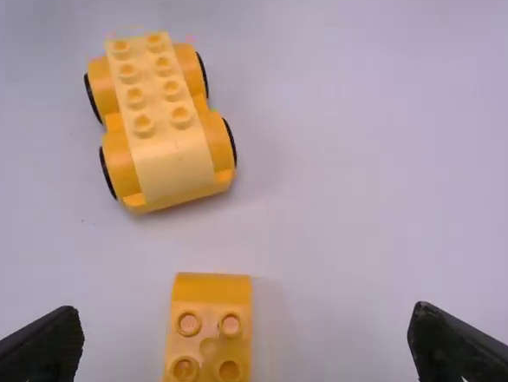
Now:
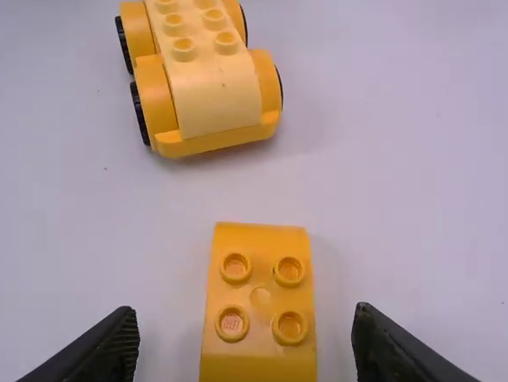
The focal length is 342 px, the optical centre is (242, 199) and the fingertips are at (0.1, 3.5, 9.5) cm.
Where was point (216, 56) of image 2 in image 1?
[172, 131]
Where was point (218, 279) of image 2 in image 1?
[174, 332]
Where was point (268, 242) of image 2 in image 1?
[214, 303]
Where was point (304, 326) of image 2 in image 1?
[240, 372]
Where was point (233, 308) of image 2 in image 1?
[185, 358]
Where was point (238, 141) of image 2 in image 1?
[196, 196]
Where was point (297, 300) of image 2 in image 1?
[236, 350]
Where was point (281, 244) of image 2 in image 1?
[225, 304]
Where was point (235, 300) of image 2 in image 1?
[187, 350]
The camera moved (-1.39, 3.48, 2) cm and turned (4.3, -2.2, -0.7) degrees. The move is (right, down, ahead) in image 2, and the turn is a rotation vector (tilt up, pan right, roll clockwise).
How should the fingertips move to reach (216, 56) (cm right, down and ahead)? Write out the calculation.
In image 1: (172, 131)
Lens distortion: small
Corrected for the turn = (172, 131) rotated by (-4.3, 2.2, 0.7) degrees = (187, 157)
Shift in y = 157 - 56 = 101 px
Pixels from centre = 157 - 199 = -42 px
Depth = (focal length * move down - pixels from centre * move ahead) / shift = (342 * 3.48 - (-42) * 2) / 101 = (1190.16 - (-84)) / 101 = 1274.16 / 101 = 12.6 cm
Right of the camera = (x - centre x) * depth / focal length = (216 - 242) * 12.6 / 342 = -1.0 cm
Down from the camera = (y - centre y) * depth / focal length = (56 - 199) * 12.6 / 342 = -5.3 cm
Offset = (right, down, depth) - fingertips = (-1.0, -5.3, 12.6) - (0.1, 3.5, 9.5) = (-1.1, -8.8, 3.1) cm
Between the fingers? no
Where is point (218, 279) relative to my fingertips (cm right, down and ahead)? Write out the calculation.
In image 1: (174, 332)
Lens distortion: small
Corrected for the turn = (174, 332) rotated by (-4.3, 2.2, 0.7) degrees = (184, 361)
Shift in y = 361 - 279 = 82 px
Pixels from centre = 361 - 199 = 162 px
Depth = (focal length * move down - pixels from centre * move ahead) / shift = (342 * 3.48 - 162 * 2) / 82 = (1190.16 - 324) / 82 = 866.16 / 82 = 10.6 cm
Right of the camera = (x - centre x) * depth / focal length = (218 - 242) * 10.6 / 342 = -0.7 cm
Down from the camera = (y - centre y) * depth / focal length = (279 - 199) * 10.6 / 342 = 2.5 cm
Offset = (right, down, depth) - fingertips = (-0.7, 2.5, 10.6) - (0.1, 3.5, 9.5) = (-0.8, -1.0, 1.1) cm
Between the fingers? maybe
